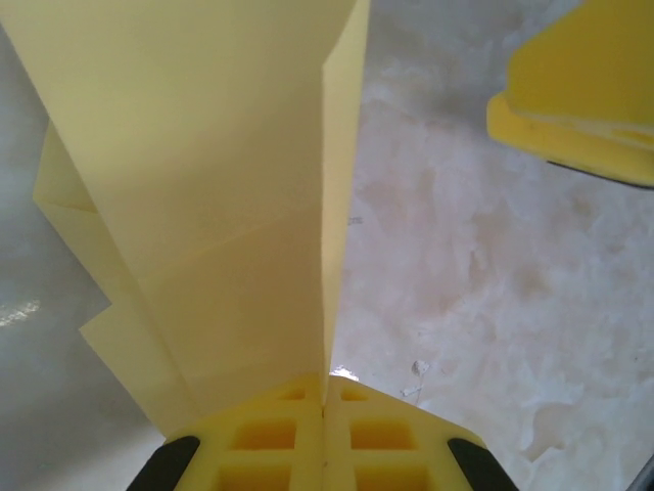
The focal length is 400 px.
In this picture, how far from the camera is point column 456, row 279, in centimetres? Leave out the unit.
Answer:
18.5
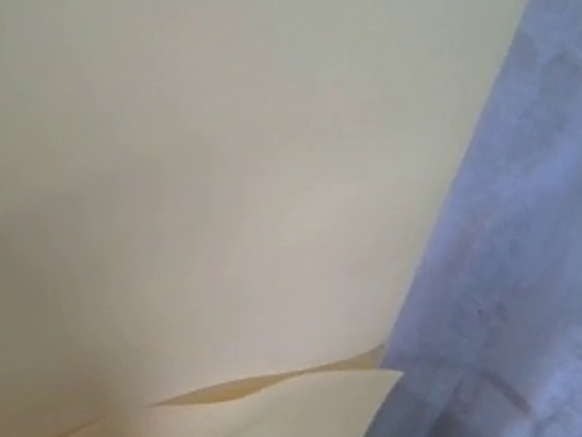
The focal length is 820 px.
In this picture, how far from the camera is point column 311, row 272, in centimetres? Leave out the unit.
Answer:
10.0
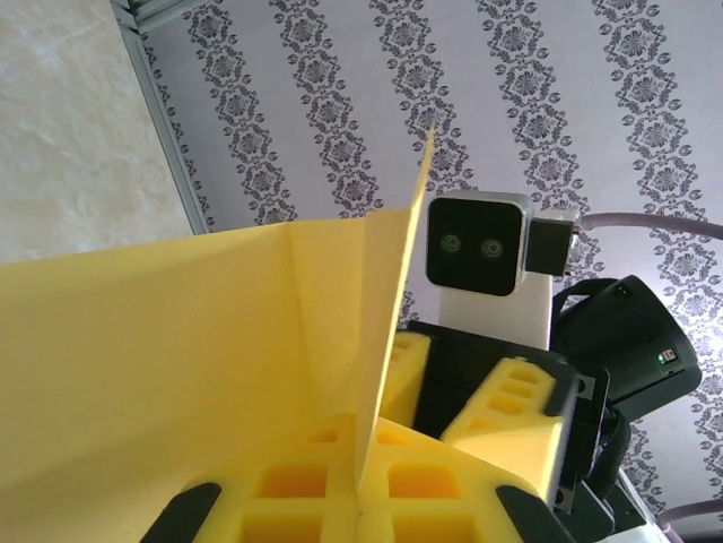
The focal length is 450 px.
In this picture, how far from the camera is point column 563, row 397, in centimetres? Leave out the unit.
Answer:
12.2
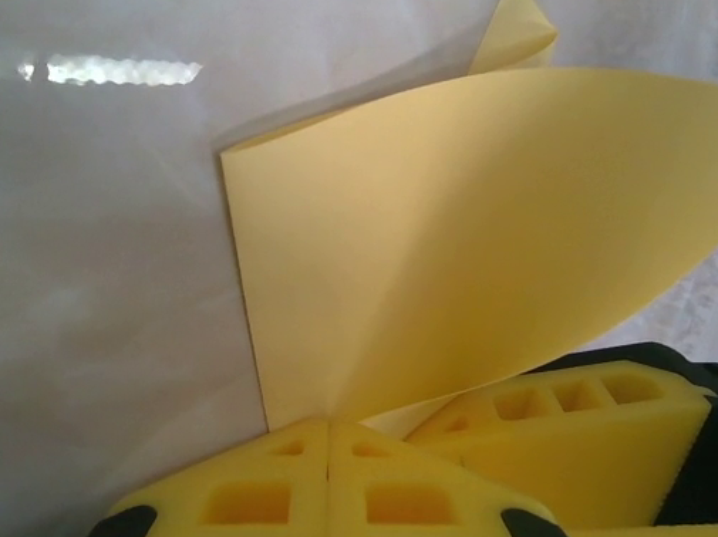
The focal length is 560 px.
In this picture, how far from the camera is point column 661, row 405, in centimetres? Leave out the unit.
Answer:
10.1
